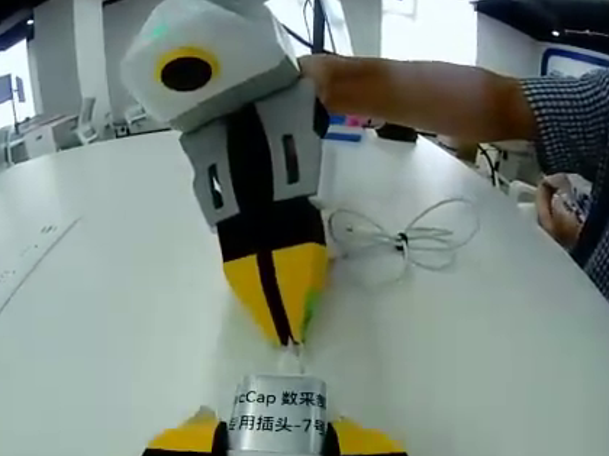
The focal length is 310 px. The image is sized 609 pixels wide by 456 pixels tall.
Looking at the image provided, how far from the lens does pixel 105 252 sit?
0.743ft

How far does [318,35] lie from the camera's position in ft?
2.275

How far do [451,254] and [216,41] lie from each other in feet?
0.773

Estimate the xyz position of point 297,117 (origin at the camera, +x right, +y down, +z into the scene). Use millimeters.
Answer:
(-2, -56, 148)

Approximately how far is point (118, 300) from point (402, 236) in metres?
0.232

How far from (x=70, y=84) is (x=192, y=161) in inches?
160.35

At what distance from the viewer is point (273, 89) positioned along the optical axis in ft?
0.477

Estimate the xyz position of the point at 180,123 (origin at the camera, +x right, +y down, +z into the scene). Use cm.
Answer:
(-6.4, -5.9, 14.9)

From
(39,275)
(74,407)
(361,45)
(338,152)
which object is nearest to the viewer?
(74,407)

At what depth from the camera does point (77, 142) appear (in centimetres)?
253.2

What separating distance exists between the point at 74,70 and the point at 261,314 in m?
4.109

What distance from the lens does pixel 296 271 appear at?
0.471ft

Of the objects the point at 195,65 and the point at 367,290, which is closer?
the point at 195,65

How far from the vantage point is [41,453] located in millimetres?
75

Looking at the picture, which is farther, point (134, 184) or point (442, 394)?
point (134, 184)

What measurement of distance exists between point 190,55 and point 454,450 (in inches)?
8.34

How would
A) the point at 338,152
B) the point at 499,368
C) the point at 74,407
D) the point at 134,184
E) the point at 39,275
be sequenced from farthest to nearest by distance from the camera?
1. the point at 338,152
2. the point at 134,184
3. the point at 39,275
4. the point at 499,368
5. the point at 74,407

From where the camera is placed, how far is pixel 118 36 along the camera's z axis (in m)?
3.280

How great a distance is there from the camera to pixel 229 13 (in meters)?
0.101

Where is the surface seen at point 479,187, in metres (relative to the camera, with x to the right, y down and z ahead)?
(0.268, -0.071, 0.412)

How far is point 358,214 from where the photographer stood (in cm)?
29.6

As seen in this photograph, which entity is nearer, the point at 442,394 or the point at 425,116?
the point at 442,394

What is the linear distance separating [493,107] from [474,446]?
12.20 inches
